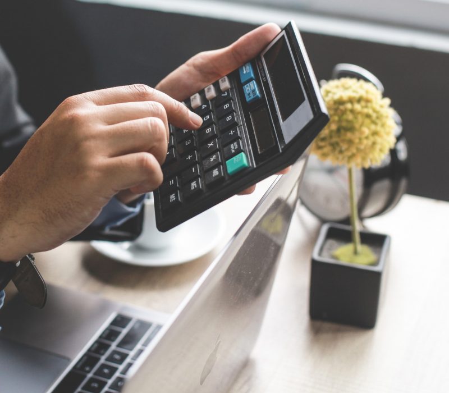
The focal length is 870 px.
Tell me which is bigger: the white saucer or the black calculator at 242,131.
the black calculator
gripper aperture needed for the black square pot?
roughly 0.070 m
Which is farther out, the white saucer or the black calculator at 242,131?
the white saucer
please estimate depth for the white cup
roughly 0.949 m
